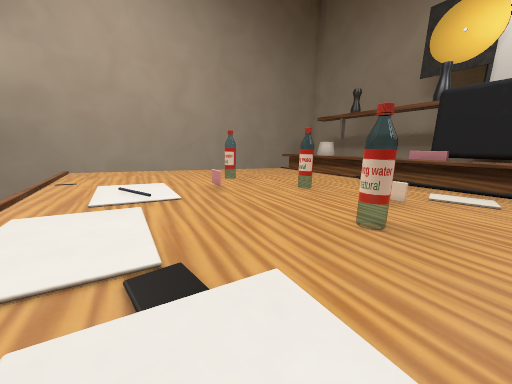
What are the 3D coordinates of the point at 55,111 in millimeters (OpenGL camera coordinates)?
(-1801, 723, -1975)

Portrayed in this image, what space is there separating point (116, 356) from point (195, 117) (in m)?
2.731

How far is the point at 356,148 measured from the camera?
297.1 cm

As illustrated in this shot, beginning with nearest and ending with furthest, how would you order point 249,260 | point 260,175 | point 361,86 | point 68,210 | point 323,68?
1. point 249,260
2. point 68,210
3. point 260,175
4. point 361,86
5. point 323,68

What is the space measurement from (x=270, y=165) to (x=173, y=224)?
2.900m

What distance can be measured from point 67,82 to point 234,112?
167.1 cm

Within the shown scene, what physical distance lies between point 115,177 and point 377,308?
50.26 inches

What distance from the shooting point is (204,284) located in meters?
0.255

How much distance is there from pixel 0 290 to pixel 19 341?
3.62 inches

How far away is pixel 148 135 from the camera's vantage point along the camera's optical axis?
2.393m

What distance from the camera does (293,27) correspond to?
309.9 centimetres

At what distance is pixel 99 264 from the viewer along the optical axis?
0.289 meters

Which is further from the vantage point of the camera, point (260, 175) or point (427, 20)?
point (427, 20)

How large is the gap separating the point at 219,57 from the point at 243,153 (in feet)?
3.884

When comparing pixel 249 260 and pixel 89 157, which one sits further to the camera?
pixel 89 157

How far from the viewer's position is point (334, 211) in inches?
23.95

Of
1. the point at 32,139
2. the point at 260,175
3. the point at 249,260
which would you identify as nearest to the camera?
the point at 249,260

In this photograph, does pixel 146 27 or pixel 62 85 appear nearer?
pixel 62 85

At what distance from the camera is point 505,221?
0.558m

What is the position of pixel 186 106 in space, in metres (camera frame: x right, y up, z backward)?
(-0.804, 0.989, -2.543)

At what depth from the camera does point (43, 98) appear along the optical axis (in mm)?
1921

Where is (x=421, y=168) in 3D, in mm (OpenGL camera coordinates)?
(1251, 178, -1662)

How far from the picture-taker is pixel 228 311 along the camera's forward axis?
200 millimetres
